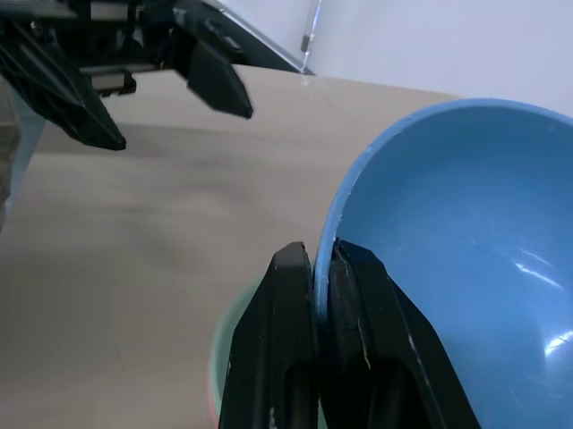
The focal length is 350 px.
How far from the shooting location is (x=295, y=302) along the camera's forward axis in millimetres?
67

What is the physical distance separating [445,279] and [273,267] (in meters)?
0.082

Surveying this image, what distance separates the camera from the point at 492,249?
0.131m

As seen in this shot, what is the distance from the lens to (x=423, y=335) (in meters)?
0.064

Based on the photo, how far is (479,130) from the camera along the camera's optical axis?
0.347 ft

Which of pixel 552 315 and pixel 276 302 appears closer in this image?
pixel 276 302

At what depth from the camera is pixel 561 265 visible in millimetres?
128

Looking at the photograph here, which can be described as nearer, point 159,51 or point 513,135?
point 513,135

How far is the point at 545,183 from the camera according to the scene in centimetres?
12.3

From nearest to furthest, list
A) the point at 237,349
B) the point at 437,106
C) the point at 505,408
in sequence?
the point at 237,349 < the point at 437,106 < the point at 505,408

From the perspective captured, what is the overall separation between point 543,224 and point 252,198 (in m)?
0.247

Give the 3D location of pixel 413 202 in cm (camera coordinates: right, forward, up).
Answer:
(4.5, 12.0, 0.4)

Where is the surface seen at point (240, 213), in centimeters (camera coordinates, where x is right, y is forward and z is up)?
(-3.7, 32.2, 0.1)

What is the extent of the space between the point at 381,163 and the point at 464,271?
0.064m

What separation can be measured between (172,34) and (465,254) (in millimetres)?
176

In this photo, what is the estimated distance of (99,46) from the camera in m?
0.169

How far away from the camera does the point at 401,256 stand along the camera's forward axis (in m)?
0.123

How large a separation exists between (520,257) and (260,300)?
0.370ft

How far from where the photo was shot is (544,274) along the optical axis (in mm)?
130

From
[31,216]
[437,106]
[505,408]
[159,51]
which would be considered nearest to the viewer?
[437,106]

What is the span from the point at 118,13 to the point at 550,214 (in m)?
0.204

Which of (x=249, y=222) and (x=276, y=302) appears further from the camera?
(x=249, y=222)

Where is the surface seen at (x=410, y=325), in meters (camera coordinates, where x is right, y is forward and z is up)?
(0.024, 0.064, -0.020)
